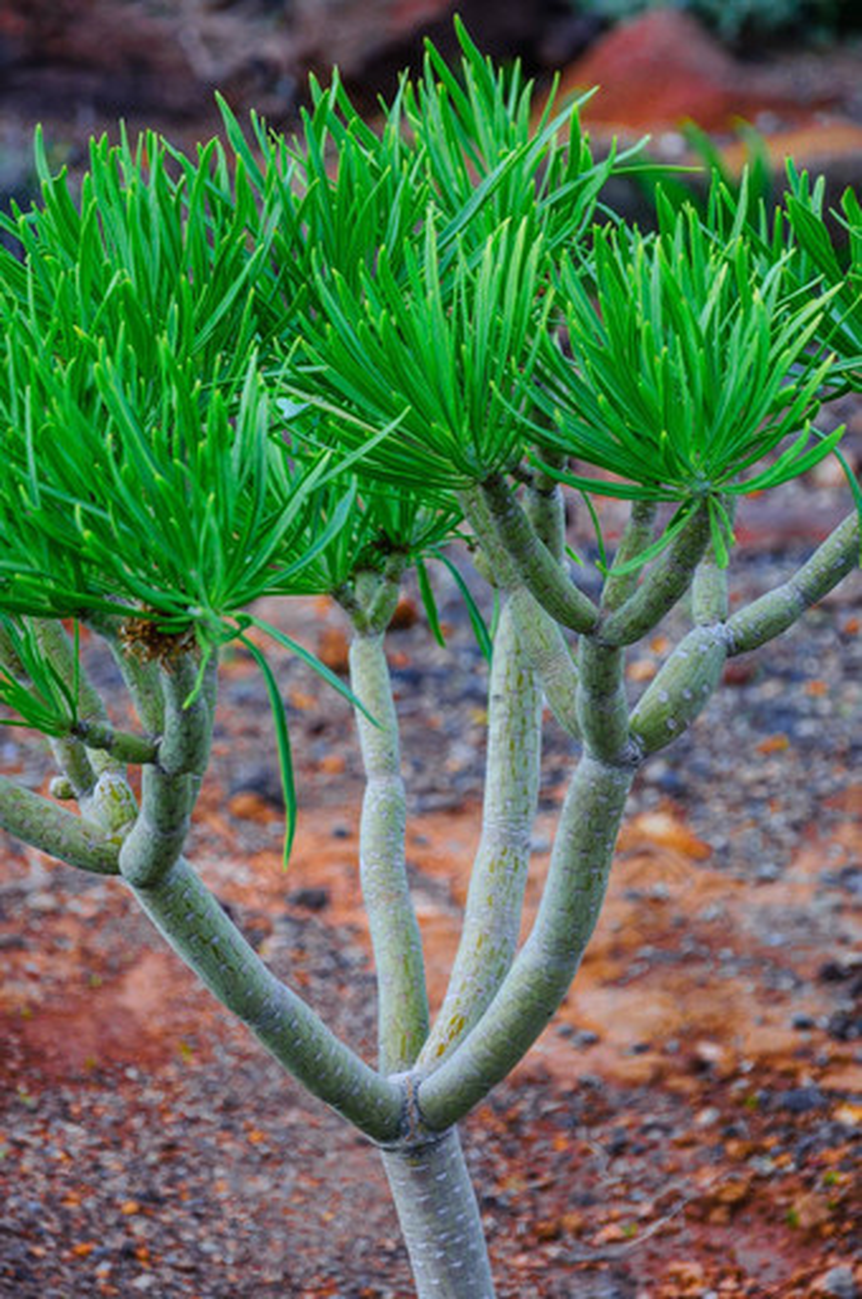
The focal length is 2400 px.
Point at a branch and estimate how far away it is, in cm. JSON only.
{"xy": [386, 858], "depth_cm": 161.8}
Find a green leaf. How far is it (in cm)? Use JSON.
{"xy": [280, 744], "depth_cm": 115.0}
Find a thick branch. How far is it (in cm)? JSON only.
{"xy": [495, 843], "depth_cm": 160.3}
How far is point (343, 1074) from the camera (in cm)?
148.8
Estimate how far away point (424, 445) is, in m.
1.195
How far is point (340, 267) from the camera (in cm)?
133.9
